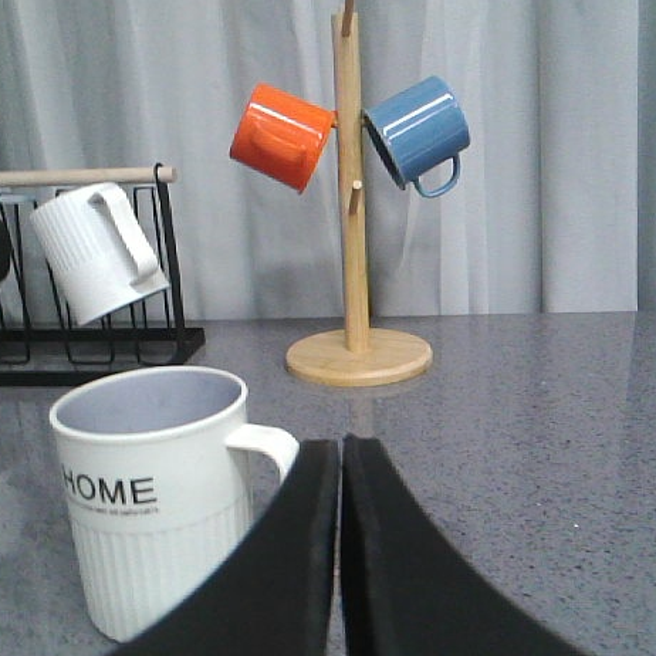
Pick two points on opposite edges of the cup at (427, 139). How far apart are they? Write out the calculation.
Physical size ≈ 7.2 cm
Opposite edges: (384, 162), (465, 120)
Size in pixels = √((465 − 384)² + (162 − 120)²) = 91 px
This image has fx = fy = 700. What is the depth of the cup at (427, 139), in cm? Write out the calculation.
Distance = focal length × physical size ÷ size in pixels = 700 × 7.2 ÷ 91 = 55.4 cm
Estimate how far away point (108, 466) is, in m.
0.268
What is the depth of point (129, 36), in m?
0.738
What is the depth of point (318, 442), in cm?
11.1
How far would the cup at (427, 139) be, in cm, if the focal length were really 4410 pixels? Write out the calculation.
Distance = focal length × physical size ÷ size in pixels = 4410 × 7.2 ÷ 91 = 348.9 cm
